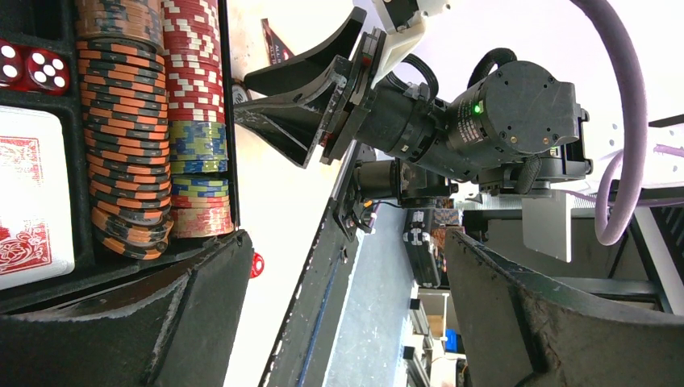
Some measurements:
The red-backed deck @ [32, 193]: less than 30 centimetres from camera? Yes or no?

yes

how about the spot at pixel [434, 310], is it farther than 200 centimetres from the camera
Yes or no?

yes

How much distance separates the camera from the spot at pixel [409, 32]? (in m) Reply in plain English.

The depth of the spot at pixel [409, 32] is 0.201 metres.

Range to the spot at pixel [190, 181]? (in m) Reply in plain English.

In camera coordinates, the spot at pixel [190, 181] has a depth of 0.203 metres.

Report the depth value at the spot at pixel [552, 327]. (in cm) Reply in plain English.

The spot at pixel [552, 327] sits 7.1 centimetres from the camera.

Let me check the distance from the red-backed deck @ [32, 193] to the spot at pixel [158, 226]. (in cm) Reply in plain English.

In the real scene, the red-backed deck @ [32, 193] and the spot at pixel [158, 226] are separated by 5.3 centimetres, point to point.

